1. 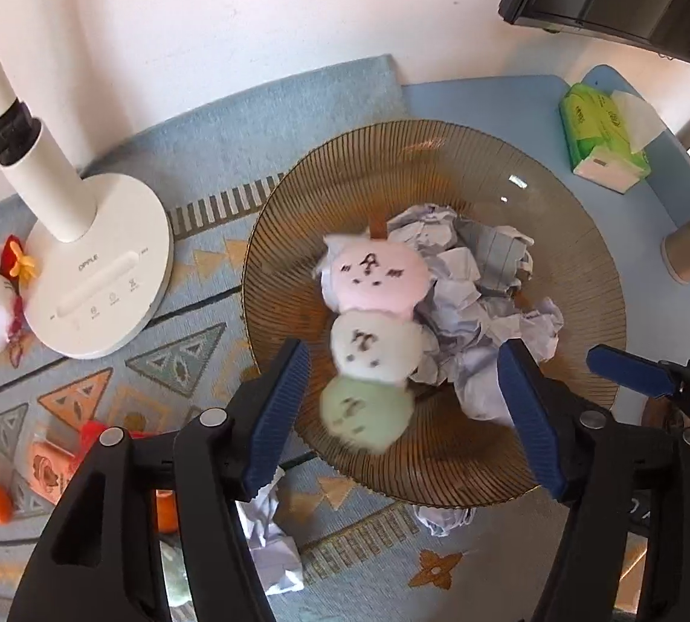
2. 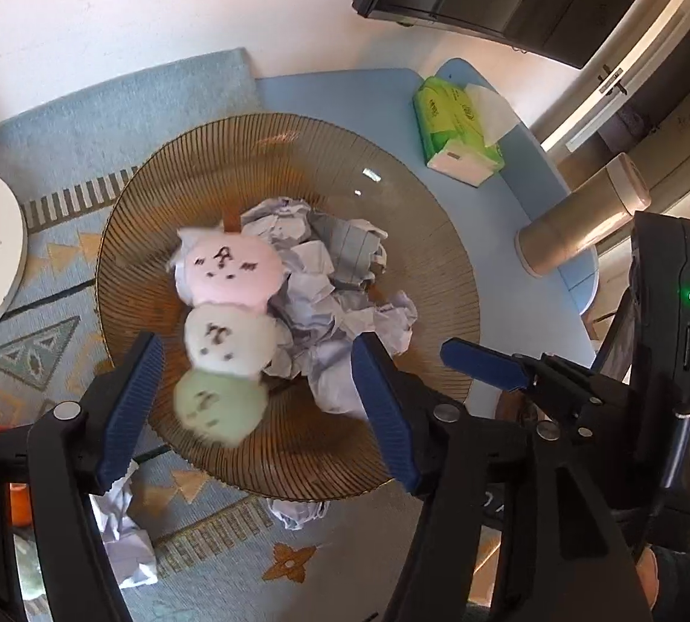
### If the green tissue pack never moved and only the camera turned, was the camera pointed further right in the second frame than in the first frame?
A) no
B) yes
B

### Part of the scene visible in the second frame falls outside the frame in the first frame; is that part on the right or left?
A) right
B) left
A

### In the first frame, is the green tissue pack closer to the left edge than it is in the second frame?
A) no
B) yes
A

